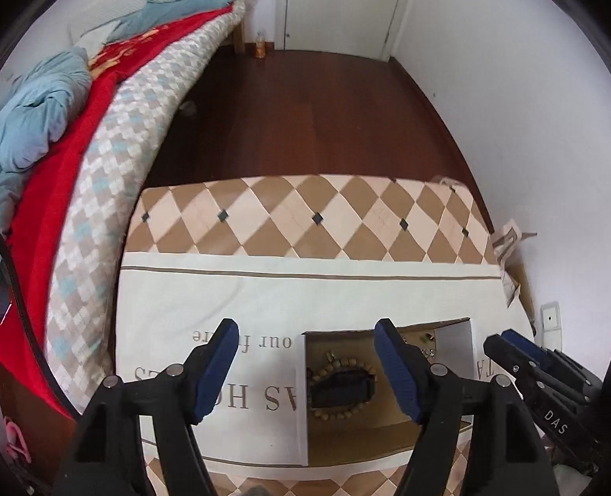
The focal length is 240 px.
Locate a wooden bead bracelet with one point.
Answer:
[330,362]

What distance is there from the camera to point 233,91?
3.616 ft

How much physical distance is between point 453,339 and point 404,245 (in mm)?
137

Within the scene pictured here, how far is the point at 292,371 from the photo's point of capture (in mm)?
228

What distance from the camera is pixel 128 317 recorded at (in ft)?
0.747

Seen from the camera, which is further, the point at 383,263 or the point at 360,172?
the point at 360,172

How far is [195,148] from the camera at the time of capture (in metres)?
0.909

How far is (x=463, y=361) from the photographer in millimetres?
193

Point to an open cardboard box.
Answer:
[301, 403]

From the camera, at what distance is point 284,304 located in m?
0.256

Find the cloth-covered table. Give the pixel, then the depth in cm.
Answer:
(303, 219), 29.8 cm

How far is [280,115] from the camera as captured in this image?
102.9cm

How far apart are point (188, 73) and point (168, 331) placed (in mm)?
703

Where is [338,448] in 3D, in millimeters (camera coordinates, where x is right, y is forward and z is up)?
(31, 165, -188)

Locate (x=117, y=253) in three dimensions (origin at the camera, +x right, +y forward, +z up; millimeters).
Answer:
(-304, 302, -6)

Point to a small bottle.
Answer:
(260, 48)

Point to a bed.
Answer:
(88, 156)

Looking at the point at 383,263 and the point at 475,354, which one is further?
the point at 383,263

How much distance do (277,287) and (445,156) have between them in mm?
1228

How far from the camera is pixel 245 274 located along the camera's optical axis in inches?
10.43

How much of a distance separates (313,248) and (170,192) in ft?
0.716
